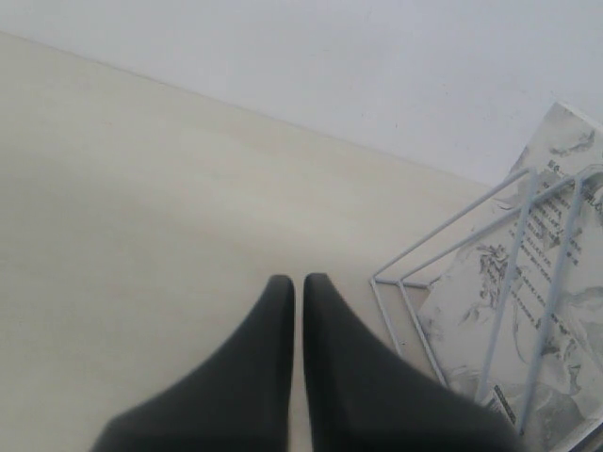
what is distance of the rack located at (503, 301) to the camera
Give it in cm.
Somewhere near 32.8 centimeters.
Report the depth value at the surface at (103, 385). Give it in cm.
About 28.6 centimeters from the camera.
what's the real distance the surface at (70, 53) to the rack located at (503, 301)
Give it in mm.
I'd say 635 millimeters.
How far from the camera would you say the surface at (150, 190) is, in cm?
About 45.5 centimeters.
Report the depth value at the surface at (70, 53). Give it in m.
0.657 meters.
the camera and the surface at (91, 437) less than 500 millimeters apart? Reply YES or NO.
YES
